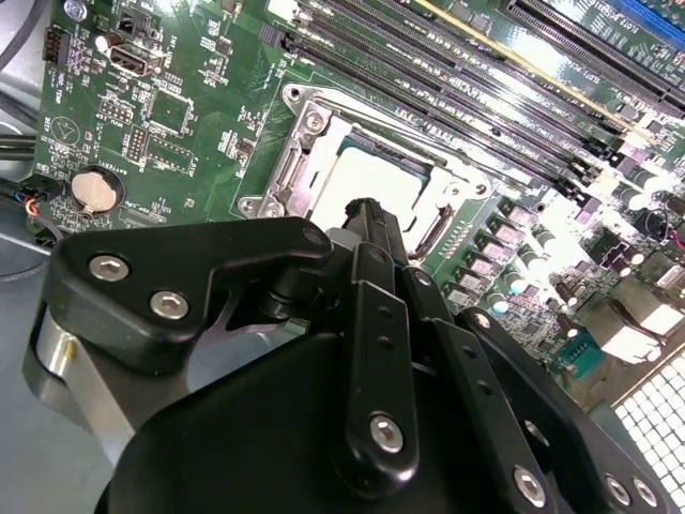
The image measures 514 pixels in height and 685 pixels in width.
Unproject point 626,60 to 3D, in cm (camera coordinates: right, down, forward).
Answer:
(11.1, -7.5, 16.3)

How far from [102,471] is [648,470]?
23.1 cm

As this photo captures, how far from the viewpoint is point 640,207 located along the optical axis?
7.65 inches

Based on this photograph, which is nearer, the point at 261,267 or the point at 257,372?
the point at 257,372

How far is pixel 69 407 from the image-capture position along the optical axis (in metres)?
0.08

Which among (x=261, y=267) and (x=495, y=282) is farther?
(x=495, y=282)

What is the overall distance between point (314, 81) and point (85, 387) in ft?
0.47

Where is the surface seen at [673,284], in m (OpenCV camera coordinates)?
(0.164, 0.015, 0.206)

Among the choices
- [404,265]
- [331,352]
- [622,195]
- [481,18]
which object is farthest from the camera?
[622,195]

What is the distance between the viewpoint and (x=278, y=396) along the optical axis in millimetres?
72

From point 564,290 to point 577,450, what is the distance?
0.499 feet

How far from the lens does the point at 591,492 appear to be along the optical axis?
79mm

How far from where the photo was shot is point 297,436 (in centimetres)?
6.6

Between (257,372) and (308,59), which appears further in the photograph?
(308,59)

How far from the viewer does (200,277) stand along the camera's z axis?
0.270ft

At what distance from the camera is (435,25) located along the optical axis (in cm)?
16.1

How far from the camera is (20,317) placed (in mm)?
177

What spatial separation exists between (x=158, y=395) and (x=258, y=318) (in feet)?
0.13

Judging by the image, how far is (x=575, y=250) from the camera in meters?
0.21

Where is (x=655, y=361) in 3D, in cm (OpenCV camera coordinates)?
(15.6, 5.4, 20.8)

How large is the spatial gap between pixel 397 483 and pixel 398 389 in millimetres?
17

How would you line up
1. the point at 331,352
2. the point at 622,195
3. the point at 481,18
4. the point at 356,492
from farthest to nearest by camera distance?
the point at 622,195, the point at 481,18, the point at 331,352, the point at 356,492

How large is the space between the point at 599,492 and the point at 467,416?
29 mm
